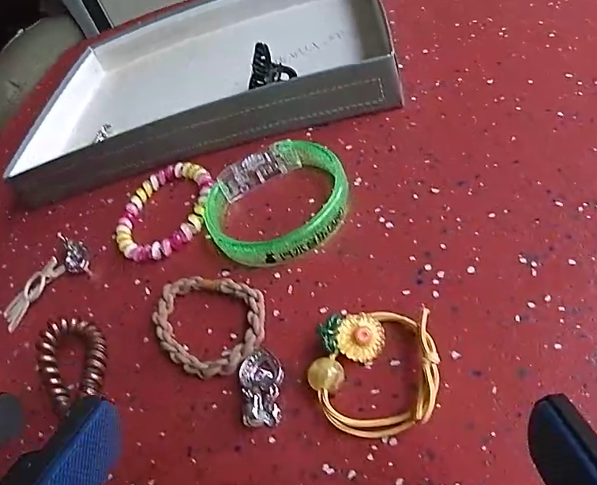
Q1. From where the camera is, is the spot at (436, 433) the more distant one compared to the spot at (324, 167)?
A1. no

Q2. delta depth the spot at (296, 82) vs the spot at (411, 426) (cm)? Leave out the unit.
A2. 10.3

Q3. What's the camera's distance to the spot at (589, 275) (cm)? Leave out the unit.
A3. 17.4

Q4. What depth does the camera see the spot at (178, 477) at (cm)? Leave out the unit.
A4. 17.5

